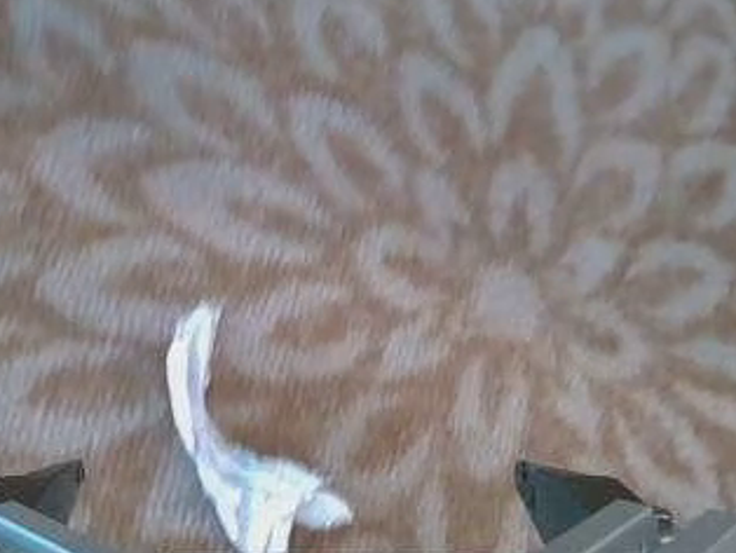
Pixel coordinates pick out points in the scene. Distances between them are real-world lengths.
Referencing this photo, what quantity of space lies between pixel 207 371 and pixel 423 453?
0.084 metres

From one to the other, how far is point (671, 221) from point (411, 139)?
0.396 feet

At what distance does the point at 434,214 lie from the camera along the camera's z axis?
35.8 cm

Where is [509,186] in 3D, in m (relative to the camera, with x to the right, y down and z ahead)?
(0.055, -0.036, 0.376)

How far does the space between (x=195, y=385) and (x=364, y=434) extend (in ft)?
0.214

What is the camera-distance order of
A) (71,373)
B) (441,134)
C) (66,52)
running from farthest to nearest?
(441,134), (66,52), (71,373)

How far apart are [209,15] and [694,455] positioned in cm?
25.3

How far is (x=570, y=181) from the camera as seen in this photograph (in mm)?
388

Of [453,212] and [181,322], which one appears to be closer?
[181,322]

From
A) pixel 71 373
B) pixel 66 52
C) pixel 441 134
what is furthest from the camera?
pixel 441 134

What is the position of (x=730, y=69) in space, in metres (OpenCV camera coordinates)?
(0.167, -0.097, 0.448)

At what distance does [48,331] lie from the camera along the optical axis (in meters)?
0.281

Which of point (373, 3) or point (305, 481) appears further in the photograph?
point (373, 3)

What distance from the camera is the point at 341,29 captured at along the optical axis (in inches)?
14.57

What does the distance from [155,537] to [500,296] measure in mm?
158

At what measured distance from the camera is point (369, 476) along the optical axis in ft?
1.030

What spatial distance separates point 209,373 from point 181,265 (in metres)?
0.039

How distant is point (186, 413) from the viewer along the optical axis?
281 mm

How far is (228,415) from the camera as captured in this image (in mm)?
301

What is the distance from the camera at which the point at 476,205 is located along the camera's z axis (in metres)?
0.367

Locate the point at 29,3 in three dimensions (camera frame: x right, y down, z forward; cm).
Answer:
(-12.3, -9.9, 32.0)

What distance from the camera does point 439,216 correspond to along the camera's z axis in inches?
14.11

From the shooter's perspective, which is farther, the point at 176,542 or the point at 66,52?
the point at 66,52
